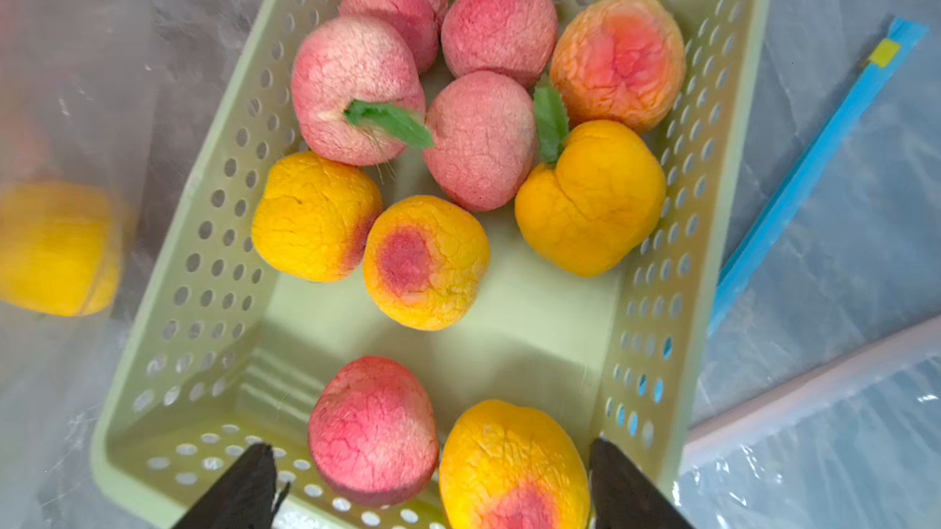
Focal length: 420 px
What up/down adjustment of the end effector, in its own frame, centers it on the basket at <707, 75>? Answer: The up/down move of the end effector in its own frame that lines it up with the basket at <707, 75> is 6.1 cm up.
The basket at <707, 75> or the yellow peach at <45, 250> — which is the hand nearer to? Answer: Comparing the basket at <707, 75> with the yellow peach at <45, 250>, the fingertips are nearer to the basket.
